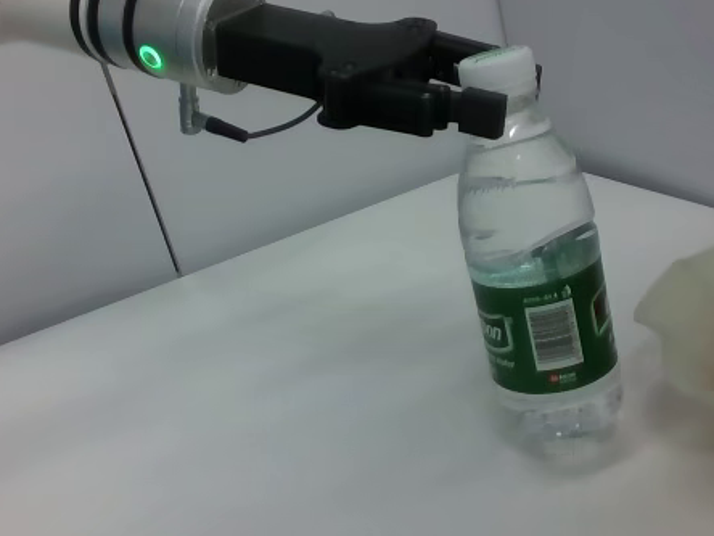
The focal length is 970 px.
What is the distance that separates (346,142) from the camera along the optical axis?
91.2 centimetres

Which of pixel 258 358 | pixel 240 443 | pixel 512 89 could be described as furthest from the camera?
pixel 258 358

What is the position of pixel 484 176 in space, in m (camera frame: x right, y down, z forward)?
(0.056, -0.041, 0.430)

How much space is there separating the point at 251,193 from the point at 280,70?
0.465 m

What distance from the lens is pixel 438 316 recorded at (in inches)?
26.04

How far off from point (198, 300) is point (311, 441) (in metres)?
0.284

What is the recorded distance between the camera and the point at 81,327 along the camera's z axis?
0.819 metres

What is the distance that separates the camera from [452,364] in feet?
1.945

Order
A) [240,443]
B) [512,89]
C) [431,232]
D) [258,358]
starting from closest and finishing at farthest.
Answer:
[512,89] < [240,443] < [258,358] < [431,232]

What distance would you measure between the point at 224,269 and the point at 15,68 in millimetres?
239

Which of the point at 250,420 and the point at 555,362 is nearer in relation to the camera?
the point at 555,362

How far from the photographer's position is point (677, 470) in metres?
0.445

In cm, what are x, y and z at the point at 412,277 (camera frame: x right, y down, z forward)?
(4.2, 0.7, 73.6)

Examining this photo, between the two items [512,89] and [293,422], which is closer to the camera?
[512,89]

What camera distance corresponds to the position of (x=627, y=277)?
64.2 cm

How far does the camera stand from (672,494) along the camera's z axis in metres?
0.431

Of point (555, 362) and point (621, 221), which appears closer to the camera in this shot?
point (555, 362)

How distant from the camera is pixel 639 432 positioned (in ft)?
1.576

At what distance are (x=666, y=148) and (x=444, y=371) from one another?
28.7 cm

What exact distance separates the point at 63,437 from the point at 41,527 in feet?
0.335

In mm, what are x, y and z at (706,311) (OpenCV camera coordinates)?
(175, 22, 492)

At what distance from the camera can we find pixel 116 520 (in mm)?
528

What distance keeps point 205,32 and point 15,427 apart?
1.157 feet
